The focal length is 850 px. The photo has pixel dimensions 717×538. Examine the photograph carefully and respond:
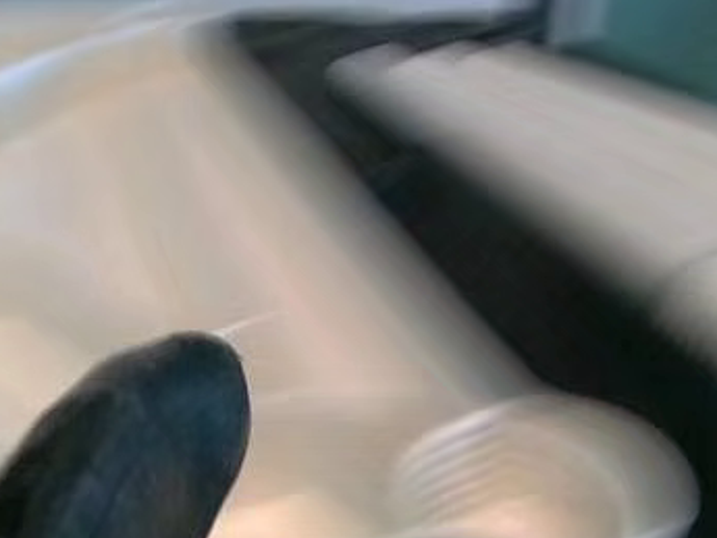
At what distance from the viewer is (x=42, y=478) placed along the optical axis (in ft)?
0.216

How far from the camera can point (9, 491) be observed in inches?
2.58

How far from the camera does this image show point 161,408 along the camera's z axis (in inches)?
3.12

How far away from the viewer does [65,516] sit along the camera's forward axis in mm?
63

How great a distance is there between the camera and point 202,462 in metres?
0.088

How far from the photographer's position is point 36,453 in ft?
0.228

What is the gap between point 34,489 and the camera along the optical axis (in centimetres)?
6.5

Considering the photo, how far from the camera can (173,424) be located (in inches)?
3.16
